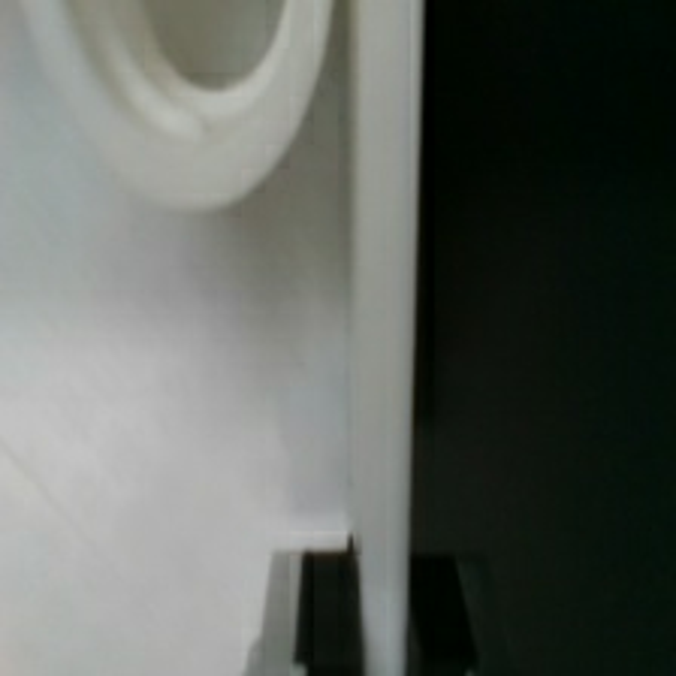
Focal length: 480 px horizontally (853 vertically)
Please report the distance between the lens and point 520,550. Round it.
5 in

